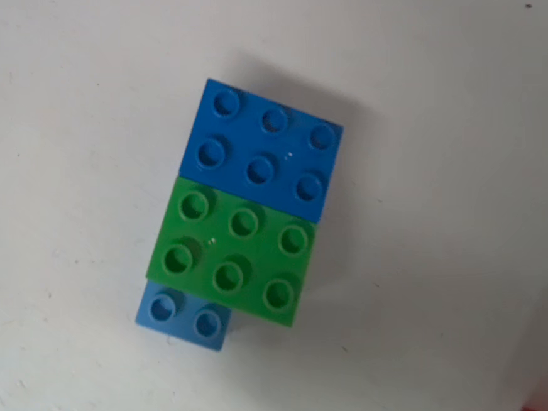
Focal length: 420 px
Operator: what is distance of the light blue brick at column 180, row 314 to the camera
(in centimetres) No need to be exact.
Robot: 14
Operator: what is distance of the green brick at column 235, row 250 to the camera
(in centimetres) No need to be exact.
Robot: 13
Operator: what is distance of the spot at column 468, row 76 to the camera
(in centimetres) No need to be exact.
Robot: 21
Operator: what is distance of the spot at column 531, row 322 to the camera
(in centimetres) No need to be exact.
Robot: 20
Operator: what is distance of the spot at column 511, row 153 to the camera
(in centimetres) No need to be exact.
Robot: 21
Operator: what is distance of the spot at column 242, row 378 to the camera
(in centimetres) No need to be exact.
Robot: 16
